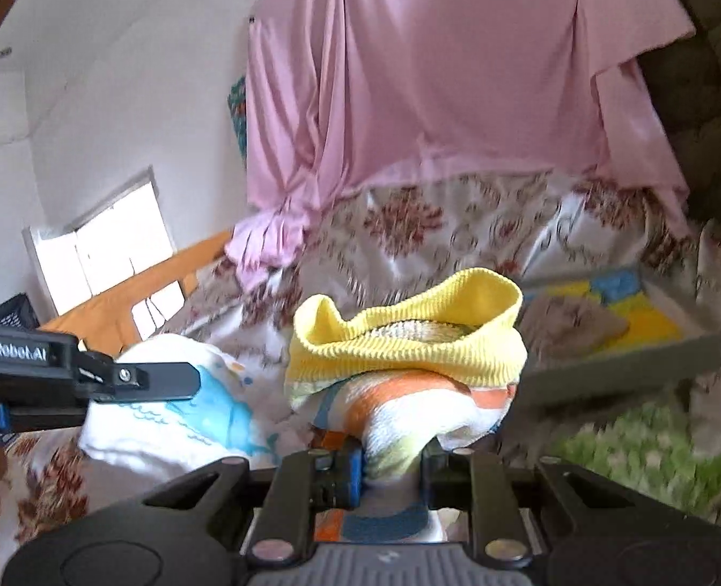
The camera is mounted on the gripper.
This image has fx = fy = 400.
What's the distance from my viewpoint to the yellow-cuffed sock at <412, 363> (millimetres)?
113 mm.
Order the spot at <405, 74> and the grey tray at <626, 363> by distance to the camera: which is closest?
The grey tray at <626, 363>.
What's the camera depth reading for the spot at <358, 305> (millimetres)?
611 mm.
Give me the depth of the spot at <563, 66>. Use millimetres.
791 mm.
how far away is the grey tray at <626, 363> from the spot at <358, 305>
Use millimetres.
417 mm.
Which lies at a shorter distance from the camera: the spot at <656, 348> or the spot at <409, 407>?
The spot at <409, 407>.
